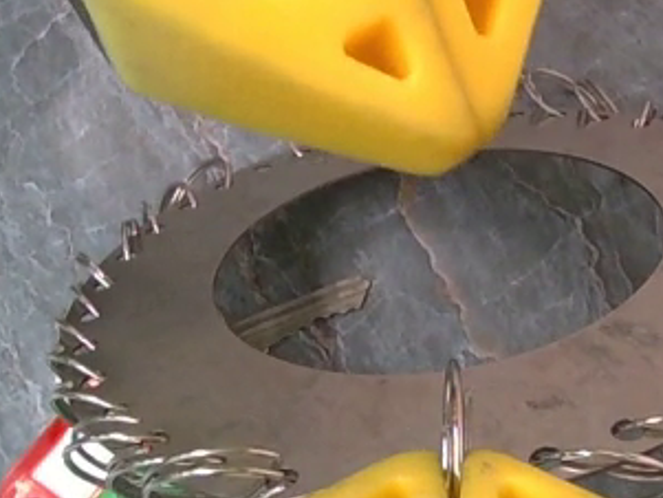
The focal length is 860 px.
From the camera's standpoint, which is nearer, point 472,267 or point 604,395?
point 604,395

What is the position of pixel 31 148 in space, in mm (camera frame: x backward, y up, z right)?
(-242, 27, -79)

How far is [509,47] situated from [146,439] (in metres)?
0.081

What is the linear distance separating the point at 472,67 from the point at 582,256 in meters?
0.138

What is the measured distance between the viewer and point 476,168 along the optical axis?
8.71 inches

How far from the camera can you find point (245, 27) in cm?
7.1

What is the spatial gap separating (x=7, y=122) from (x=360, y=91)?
195 mm

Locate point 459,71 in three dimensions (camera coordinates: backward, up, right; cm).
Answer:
(-7.8, 1.6, 1.2)

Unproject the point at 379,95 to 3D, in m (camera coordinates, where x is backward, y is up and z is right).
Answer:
(-0.076, 0.014, 0.004)

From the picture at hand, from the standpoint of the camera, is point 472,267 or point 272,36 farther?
point 472,267

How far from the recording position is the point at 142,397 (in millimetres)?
140

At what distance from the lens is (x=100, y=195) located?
0.232 m

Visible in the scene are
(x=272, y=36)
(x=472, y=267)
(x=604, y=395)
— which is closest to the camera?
(x=272, y=36)

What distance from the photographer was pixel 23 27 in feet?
0.866

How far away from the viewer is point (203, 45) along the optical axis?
0.072m

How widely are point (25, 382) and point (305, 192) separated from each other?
76mm

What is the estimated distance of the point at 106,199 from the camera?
0.757 ft

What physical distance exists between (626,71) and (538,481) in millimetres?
176

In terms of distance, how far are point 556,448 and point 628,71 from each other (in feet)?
0.494

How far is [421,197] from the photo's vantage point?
0.219 m

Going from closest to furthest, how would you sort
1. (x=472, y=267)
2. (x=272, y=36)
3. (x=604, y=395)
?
1. (x=272, y=36)
2. (x=604, y=395)
3. (x=472, y=267)

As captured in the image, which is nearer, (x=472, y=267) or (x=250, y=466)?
(x=250, y=466)

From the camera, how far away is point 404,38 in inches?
2.97
